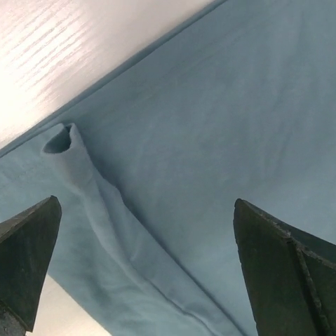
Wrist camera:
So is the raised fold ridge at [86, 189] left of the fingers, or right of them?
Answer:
left
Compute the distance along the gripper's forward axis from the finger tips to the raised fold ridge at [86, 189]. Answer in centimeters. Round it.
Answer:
4
